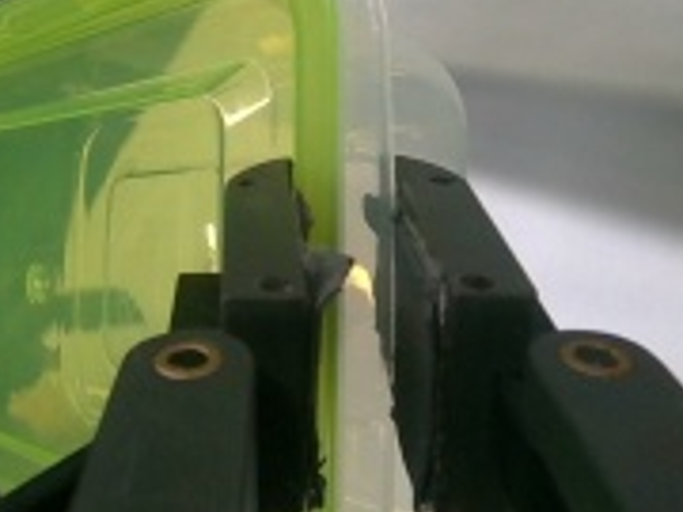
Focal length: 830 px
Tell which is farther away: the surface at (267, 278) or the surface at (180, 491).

The surface at (267, 278)

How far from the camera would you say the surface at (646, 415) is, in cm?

About 6.7cm

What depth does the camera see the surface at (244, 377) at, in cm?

About 7.0cm

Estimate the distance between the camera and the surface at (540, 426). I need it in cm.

About 7.0cm

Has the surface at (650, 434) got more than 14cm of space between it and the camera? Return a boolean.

False

